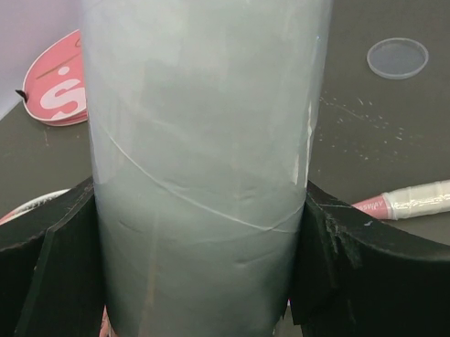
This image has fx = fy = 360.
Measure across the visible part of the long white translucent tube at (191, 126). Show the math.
Actual size ~ 5.3 cm
Opposite edges: (91, 126), (314, 126)
Size in pixels = 314 - 91 = 223 px
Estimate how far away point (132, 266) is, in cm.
9.0
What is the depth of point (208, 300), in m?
0.087
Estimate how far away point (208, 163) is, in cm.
7.4
